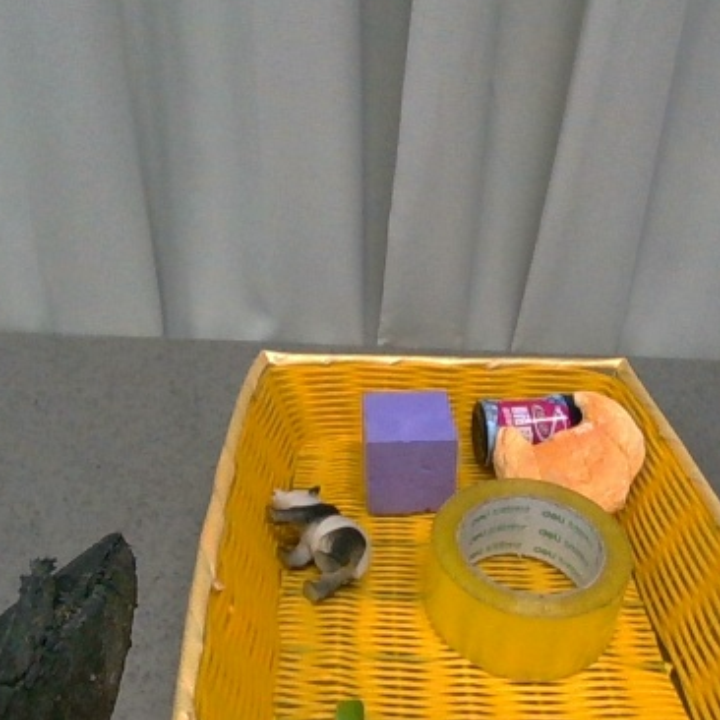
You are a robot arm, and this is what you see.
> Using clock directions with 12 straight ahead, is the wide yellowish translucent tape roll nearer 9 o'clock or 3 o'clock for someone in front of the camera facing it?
9 o'clock
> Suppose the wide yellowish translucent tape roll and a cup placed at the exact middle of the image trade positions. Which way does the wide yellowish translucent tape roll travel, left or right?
left
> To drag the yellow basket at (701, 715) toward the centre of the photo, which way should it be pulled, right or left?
left
